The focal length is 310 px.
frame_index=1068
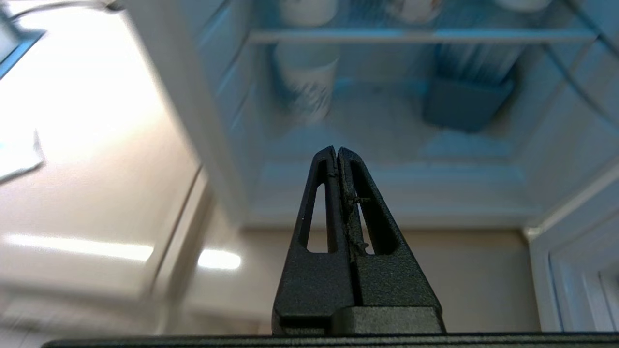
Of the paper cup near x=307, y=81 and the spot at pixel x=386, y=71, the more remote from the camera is the spot at pixel x=386, y=71.
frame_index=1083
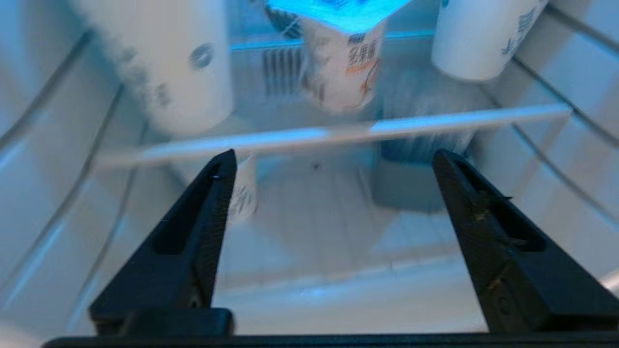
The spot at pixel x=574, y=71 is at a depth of eighteen centimetres.
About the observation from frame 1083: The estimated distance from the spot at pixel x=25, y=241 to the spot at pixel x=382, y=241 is twenty-six centimetres.
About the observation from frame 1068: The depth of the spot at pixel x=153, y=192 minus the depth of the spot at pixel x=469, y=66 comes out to nine centimetres.
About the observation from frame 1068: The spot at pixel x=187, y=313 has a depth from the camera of thirty-four centimetres.
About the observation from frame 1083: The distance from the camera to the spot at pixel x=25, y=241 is thirteen centimetres.
